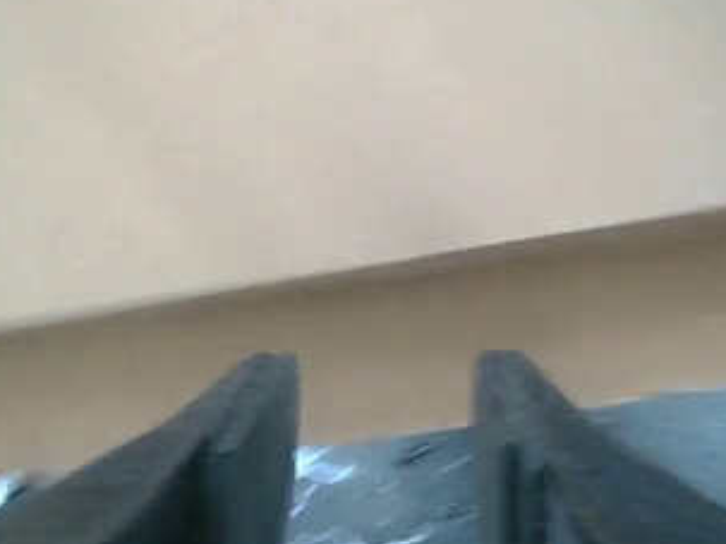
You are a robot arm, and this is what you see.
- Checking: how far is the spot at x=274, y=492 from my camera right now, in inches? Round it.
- 5 inches
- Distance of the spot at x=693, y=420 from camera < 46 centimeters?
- yes
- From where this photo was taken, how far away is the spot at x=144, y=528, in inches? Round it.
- 3 inches
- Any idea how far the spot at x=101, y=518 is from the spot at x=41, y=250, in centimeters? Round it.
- 17 centimeters
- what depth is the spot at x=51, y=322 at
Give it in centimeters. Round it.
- 24 centimeters
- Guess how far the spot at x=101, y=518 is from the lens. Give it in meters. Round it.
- 0.08 meters
